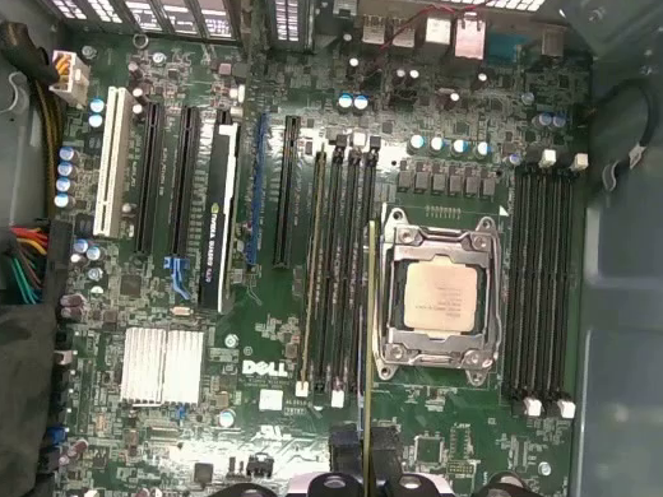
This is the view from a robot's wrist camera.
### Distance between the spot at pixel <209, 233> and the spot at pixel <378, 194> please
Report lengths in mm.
~117 millimeters

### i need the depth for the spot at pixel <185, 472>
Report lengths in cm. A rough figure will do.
~29 centimeters

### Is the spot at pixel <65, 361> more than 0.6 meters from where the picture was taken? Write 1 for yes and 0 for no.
0

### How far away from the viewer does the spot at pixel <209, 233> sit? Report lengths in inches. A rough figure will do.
~9 inches

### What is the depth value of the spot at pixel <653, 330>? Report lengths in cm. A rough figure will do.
~25 centimeters

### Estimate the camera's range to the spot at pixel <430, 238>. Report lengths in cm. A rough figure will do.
~31 centimeters

